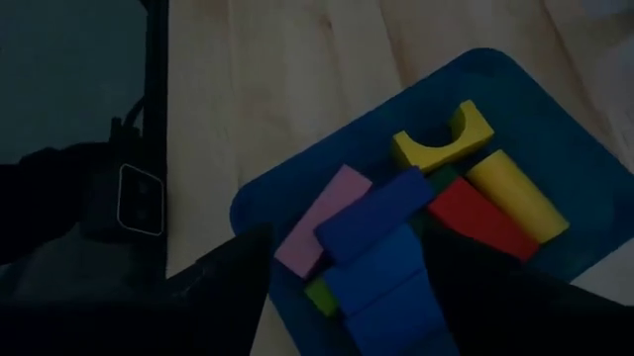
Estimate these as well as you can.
In the approach direction, what's the distance between the fingertips and the block located at (298, 253)?
A. 0.031 m
B. 0.062 m
C. 0.015 m
D. 0.124 m
Answer: B
From the jaws, how far left or right is the block located at (298, 253)?
A. right by 0.023 m
B. left by 0.023 m
Answer: B
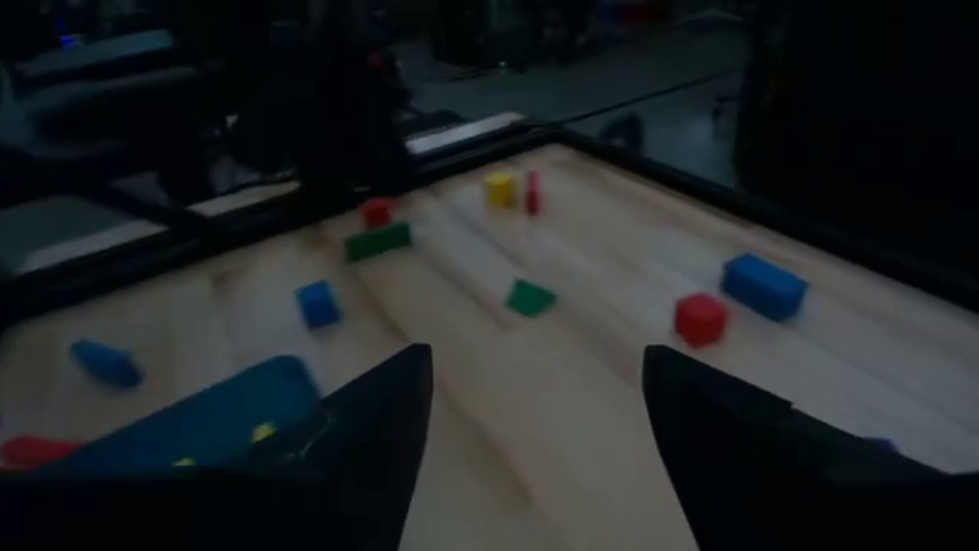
In the approach direction, what's the distance between the fingertips and the red block located at (698, 322)?
A. 0.142 m
B. 0.255 m
C. 0.457 m
Answer: B
From the jaws, how far left or right is the red block located at (698, 322)?
A. left by 0.149 m
B. right by 0.149 m
Answer: B
